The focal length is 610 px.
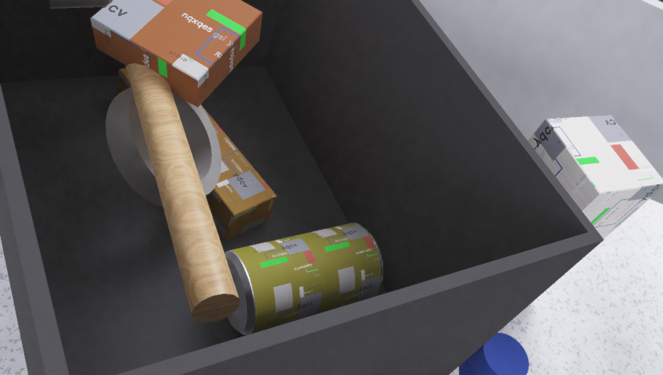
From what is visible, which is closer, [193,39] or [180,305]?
[193,39]

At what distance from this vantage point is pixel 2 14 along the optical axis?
1.693ft

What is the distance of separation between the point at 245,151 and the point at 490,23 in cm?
41.5

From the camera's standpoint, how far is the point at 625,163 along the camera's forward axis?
47.2 cm

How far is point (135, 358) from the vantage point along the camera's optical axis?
451 mm

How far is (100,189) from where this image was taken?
531mm

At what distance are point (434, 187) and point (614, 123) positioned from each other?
16.4 centimetres

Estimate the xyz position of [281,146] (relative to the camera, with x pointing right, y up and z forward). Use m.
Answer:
(-0.051, 0.042, 0.631)

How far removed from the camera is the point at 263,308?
0.449 m

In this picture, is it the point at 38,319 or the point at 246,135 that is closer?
the point at 38,319

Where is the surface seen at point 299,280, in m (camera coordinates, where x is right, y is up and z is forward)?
(-0.024, -0.070, 0.463)

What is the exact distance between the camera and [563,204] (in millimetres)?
373

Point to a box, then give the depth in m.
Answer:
[180, 39], 0.409 m

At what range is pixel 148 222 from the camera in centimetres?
52.6

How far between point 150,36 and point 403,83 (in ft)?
0.641

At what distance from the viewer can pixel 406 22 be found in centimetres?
47.3

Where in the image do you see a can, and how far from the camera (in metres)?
(303,276), 0.466 metres

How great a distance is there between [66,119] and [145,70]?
7.72 inches

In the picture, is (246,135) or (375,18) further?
(246,135)
